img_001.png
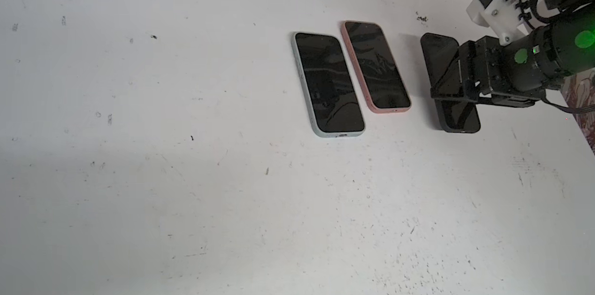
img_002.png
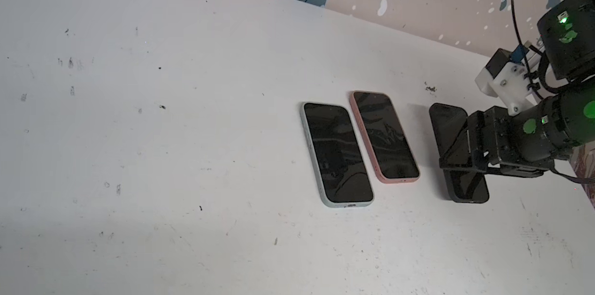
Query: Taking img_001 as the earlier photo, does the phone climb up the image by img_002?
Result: no
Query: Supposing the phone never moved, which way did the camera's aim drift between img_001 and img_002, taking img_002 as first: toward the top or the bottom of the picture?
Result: the bottom
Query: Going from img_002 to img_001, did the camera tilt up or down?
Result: down
